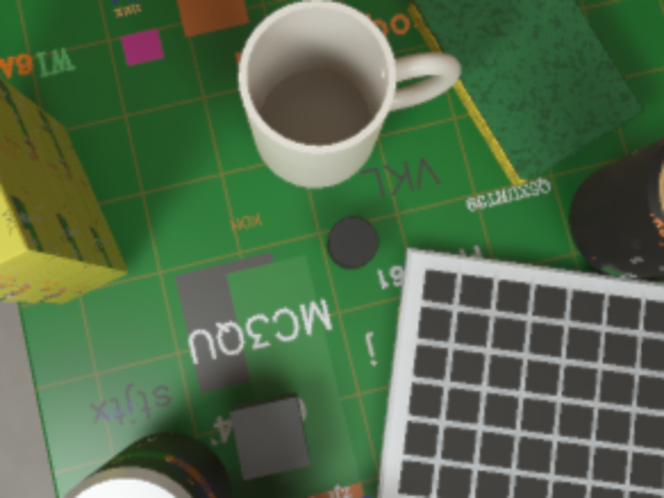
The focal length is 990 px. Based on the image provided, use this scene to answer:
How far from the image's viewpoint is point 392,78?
0.413 m

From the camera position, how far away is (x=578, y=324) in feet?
1.670

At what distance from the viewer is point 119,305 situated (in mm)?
517

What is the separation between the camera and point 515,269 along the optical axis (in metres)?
0.510

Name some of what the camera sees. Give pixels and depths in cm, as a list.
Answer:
- sponge (524,57): 50.5 cm

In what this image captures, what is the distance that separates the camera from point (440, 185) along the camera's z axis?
0.526 meters

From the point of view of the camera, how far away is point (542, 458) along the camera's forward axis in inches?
19.74

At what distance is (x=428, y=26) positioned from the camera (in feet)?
1.661

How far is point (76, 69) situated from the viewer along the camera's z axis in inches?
20.65
